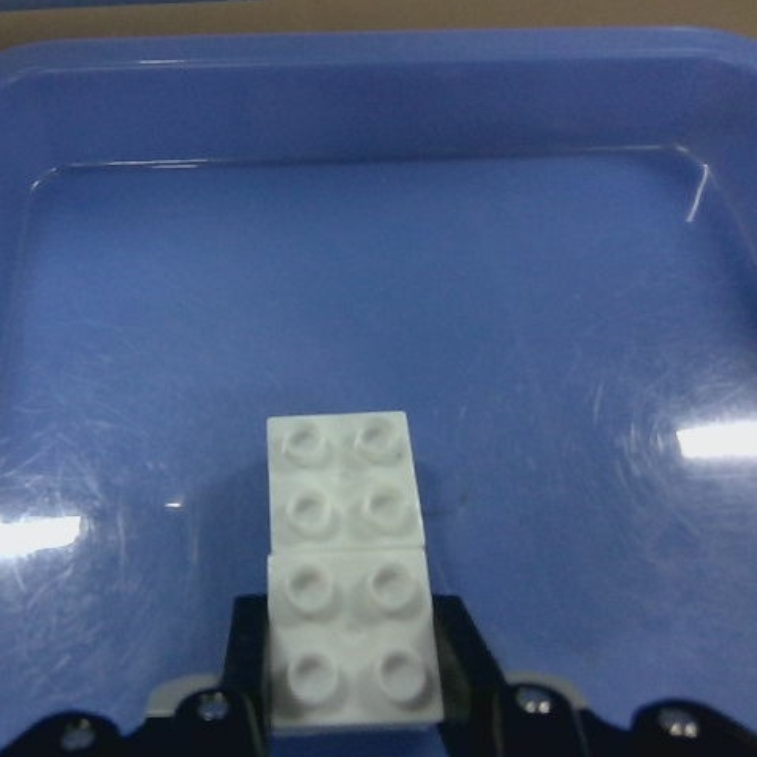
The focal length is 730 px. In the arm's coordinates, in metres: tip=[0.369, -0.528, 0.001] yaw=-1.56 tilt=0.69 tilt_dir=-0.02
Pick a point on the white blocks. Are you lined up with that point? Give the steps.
White blocks: at (349, 534)
Spot straight below the gripper: (350, 647)
Gap right in the image ≈ -0.001 m
Gap up in the image ≈ 0.018 m
Image right, in the arm's axes = (cos(yaw), sin(yaw)) = (cos(-1.56), sin(-1.56)) = (0.011, -1.000)
Image up, in the arm's axes = (-sin(yaw), cos(yaw)) = (1.000, 0.011)
Move = gap right × image right + gap up × image up = -0.001 × (0.011, -1.000) + 0.018 × (1.000, 0.011) = (0.018, 0.001) m
Goal = tip + move = (0.369, -0.528) + (0.018, 0.001) = (0.387, -0.527) m
Length of the move = √(0.018² + 0.001²) = 0.018 m
Lined up (within 0.02 m)? 0.018 < 0.02, so yes
